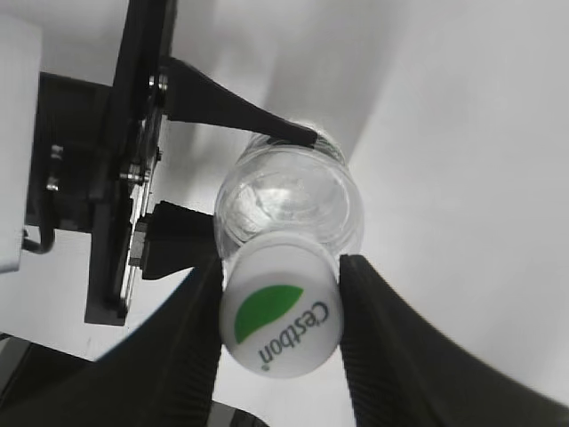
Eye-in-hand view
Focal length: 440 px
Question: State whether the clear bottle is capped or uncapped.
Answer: Capped

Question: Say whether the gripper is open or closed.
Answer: The gripper is open, with its two black jaws apart.

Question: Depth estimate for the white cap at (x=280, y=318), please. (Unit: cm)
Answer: The camera sees the white cap at (x=280, y=318) at a depth of 10.3 cm.

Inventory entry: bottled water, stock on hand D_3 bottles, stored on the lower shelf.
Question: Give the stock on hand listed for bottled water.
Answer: D_3 bottles

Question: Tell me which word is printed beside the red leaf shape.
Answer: The leaf is green, not red; the word is Cestbon

